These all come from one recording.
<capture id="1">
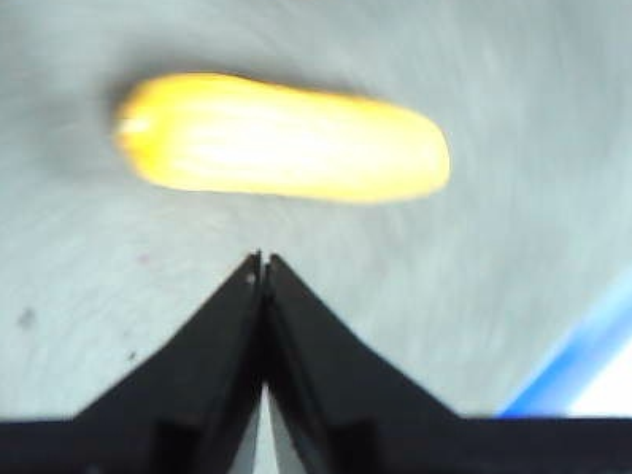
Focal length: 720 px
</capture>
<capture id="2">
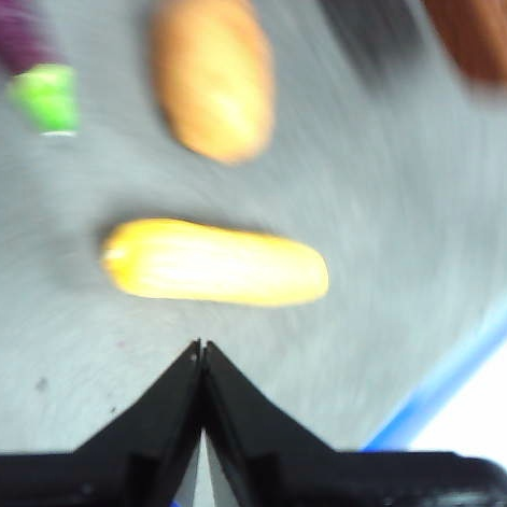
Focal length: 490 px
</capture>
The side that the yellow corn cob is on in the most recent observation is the left.
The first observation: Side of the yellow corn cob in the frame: left.
